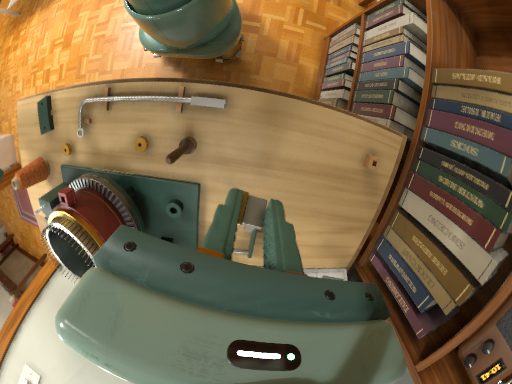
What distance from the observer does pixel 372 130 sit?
0.286 metres

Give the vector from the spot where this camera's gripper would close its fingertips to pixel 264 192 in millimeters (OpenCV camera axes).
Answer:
(16, -9, 171)

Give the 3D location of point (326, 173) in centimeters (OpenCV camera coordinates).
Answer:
(12.1, -3.2, 31.6)

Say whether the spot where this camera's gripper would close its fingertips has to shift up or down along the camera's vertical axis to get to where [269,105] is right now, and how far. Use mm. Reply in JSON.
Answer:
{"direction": "up", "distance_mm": 137}

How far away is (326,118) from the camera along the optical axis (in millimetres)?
276

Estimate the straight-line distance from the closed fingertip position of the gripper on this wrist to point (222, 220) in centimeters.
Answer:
5.1

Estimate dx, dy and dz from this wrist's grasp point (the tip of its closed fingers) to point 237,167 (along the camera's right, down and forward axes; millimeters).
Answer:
(-27, -49, 150)

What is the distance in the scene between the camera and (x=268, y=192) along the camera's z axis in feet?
1.064

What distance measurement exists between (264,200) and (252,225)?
0.075ft

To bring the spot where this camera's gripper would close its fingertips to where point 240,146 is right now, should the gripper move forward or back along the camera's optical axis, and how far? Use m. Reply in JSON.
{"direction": "forward", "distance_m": 0.136}

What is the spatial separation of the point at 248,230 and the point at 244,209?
6.1cm

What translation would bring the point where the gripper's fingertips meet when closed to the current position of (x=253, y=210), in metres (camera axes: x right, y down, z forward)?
(0.000, 0.004, -0.002)

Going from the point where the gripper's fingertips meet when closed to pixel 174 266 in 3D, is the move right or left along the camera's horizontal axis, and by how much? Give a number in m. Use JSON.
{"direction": "left", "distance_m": 0.023}

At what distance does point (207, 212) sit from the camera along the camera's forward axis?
1.094 ft

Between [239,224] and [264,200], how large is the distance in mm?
28

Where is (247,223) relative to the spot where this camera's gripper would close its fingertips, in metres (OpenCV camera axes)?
(-0.005, 0.014, -0.006)

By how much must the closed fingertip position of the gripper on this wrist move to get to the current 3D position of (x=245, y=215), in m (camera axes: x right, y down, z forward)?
(-0.006, 0.008, -0.004)

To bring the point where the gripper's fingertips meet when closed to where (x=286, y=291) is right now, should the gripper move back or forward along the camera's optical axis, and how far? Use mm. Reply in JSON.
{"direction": "back", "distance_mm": 95}

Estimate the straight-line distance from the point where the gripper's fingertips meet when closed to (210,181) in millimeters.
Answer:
175

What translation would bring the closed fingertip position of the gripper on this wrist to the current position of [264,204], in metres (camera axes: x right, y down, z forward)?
(0.009, 0.000, 0.002)
